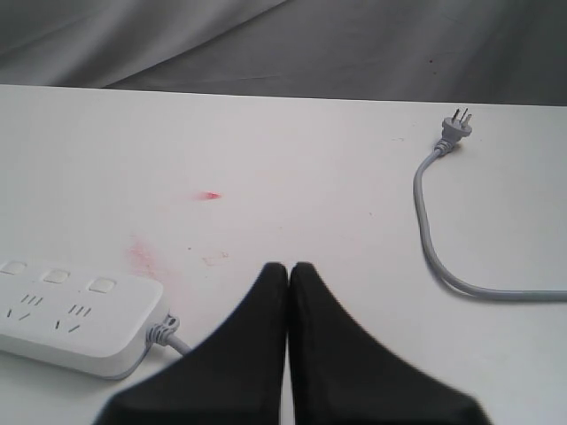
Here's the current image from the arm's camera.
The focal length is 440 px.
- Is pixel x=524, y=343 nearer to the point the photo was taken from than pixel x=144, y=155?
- Yes.
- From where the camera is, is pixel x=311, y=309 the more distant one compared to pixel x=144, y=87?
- No.
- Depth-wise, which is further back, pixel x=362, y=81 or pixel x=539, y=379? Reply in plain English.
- Between pixel x=362, y=81 and pixel x=539, y=379, the more distant from the lens is pixel x=362, y=81.
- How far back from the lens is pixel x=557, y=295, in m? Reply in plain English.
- The camera sees pixel x=557, y=295 at a depth of 0.343m.
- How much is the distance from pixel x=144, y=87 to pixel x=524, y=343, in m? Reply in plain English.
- Going straight from pixel x=144, y=87 to pixel x=524, y=343 covers 1.267m.
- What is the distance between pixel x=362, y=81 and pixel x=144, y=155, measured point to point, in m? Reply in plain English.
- The direct distance between pixel x=362, y=81 and pixel x=144, y=155 works out to 0.827m.
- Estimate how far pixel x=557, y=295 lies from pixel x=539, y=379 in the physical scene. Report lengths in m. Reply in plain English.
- Pixel x=557, y=295 lies at a distance from pixel x=539, y=379 of about 0.083m.
